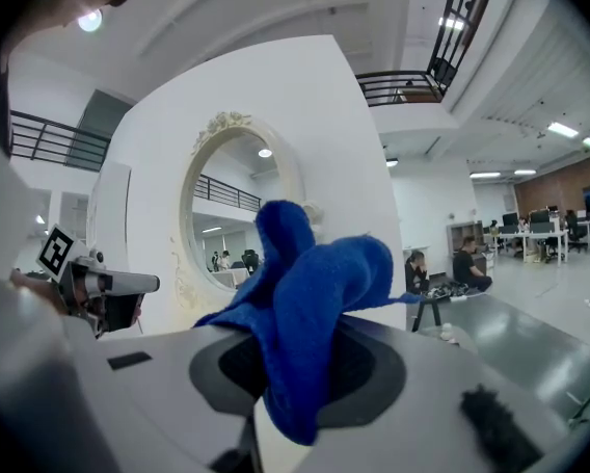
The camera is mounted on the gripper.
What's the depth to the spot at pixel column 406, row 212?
Its depth is about 256.6 centimeters.
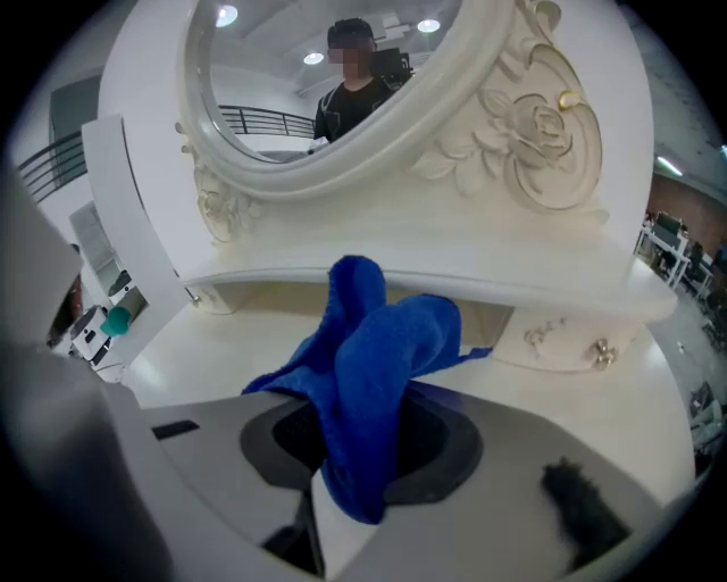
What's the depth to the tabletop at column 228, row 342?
Its depth is about 21.1 centimeters.
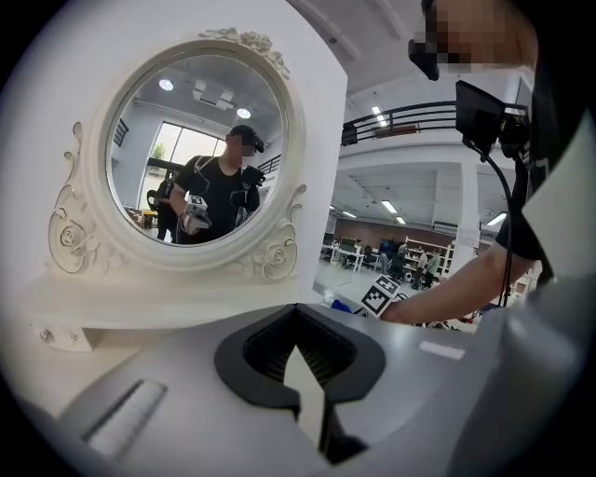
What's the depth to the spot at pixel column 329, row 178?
Its depth is about 55.4 centimeters.
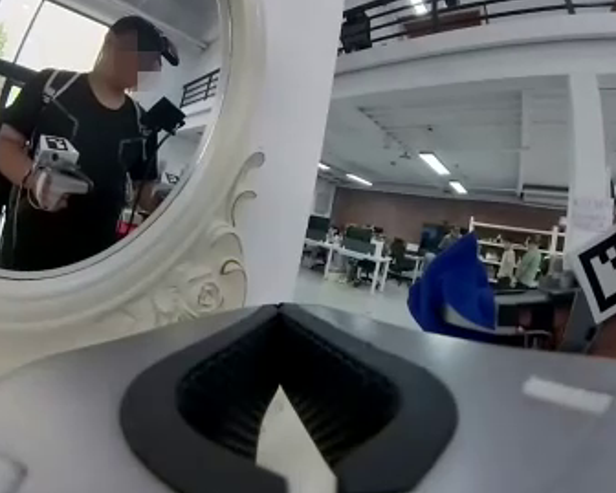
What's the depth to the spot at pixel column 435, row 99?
Its depth is about 251.9 centimeters.
